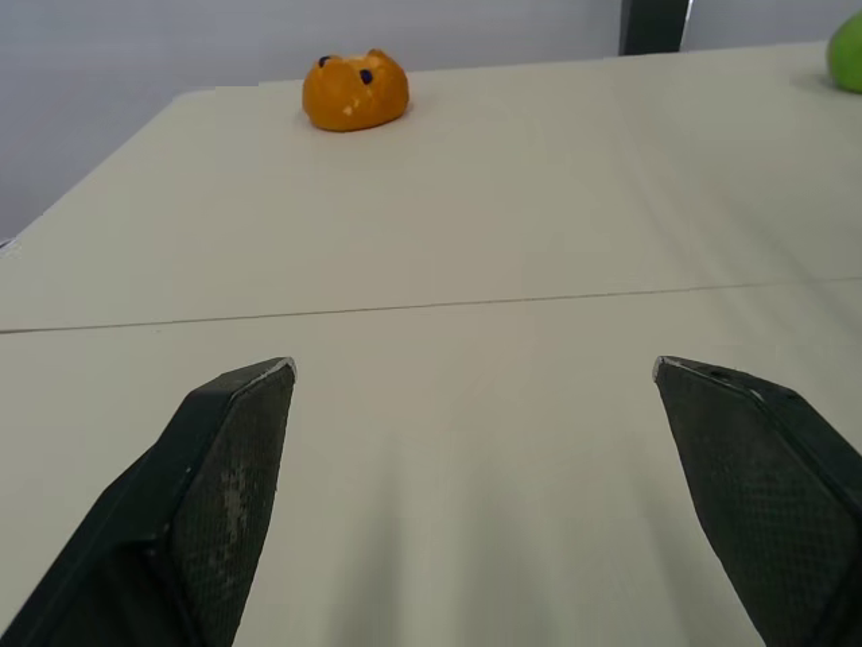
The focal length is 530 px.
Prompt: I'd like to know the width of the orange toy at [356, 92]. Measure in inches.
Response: 2.2 in.

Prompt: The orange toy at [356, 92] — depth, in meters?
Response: 0.398 m.

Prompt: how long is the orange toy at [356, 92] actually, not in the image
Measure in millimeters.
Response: 85 mm.

